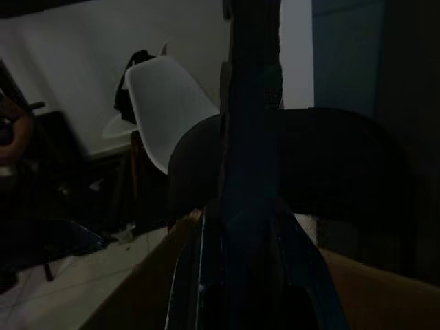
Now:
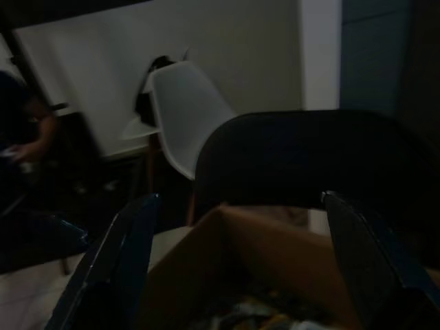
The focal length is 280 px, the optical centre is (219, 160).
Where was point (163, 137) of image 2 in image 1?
[142, 136]
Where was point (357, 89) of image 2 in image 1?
[333, 85]
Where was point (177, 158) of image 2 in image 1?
[158, 157]
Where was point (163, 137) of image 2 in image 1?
[142, 135]
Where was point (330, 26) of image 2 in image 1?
[303, 20]
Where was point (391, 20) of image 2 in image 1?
[365, 14]
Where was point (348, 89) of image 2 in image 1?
[325, 86]
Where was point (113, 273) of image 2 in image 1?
on the gripper
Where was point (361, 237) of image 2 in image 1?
on the gripper
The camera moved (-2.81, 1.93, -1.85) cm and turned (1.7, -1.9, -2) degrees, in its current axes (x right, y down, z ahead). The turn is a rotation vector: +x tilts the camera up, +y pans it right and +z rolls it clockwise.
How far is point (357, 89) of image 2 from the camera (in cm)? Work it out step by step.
Same point in image 1: (333, 85)
Lens distortion: small
Without the rotation = (333, 85) rotated by (-1.7, 1.9, 2) degrees = (346, 97)
Shift in x = 346 - 357 = -11 px
Pixels from centre = 346 - 219 = 127 px
Depth = (focal length * move right - pixels from centre * move ahead) / shift = (280 * (-2.81) - 127 * (-1.85)) / (-11) = (-786.8 - (-234.95)) / (-11) = -551.85 / (-11) = 50.2 cm
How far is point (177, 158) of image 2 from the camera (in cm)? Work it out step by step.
Same point in image 1: (158, 157)
Lens distortion: small
Without the rotation = (158, 157) rotated by (-1.7, 1.9, 2) degrees = (168, 163)
Shift in x = 168 - 177 = -9 px, too small to triangulate
Depth by eye: about 95.6 cm
